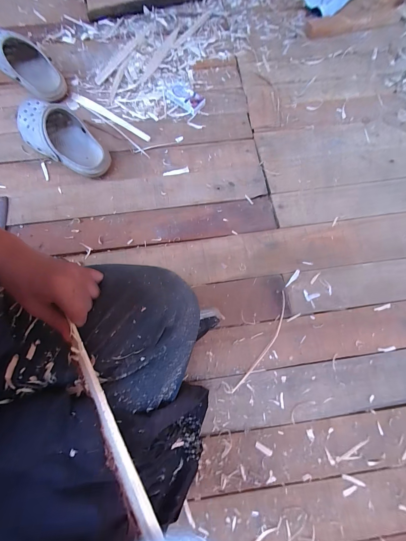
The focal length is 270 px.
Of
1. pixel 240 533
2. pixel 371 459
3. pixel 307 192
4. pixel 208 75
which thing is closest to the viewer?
pixel 240 533

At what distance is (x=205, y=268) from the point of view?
0.574m

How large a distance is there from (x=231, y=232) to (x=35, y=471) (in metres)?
0.510

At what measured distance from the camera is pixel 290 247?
0.603 metres

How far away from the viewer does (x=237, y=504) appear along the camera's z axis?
447 millimetres

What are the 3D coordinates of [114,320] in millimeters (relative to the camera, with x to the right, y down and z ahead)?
(-104, 59, 309)

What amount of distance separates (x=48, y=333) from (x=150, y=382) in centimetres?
14.2

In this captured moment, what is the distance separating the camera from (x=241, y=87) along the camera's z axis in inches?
28.85

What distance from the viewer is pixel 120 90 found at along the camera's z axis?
2.321 ft

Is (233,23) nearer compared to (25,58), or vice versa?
(25,58)

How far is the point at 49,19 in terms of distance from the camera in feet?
2.586

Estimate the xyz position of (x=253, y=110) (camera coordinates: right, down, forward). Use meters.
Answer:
(0.132, -0.425, 0.709)

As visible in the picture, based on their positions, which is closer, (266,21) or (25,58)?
(25,58)

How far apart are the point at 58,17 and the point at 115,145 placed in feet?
1.742

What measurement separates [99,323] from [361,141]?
767mm

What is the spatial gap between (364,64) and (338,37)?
12.0 centimetres

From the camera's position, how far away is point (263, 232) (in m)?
0.613

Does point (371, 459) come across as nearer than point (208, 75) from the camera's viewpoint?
Yes

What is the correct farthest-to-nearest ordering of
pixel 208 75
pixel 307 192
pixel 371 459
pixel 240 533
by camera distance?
1. pixel 208 75
2. pixel 307 192
3. pixel 371 459
4. pixel 240 533

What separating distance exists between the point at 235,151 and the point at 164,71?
325 mm

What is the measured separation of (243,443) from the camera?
0.478 m

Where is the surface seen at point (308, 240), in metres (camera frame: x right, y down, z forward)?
(0.235, -0.068, 0.610)

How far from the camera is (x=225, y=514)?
442 millimetres
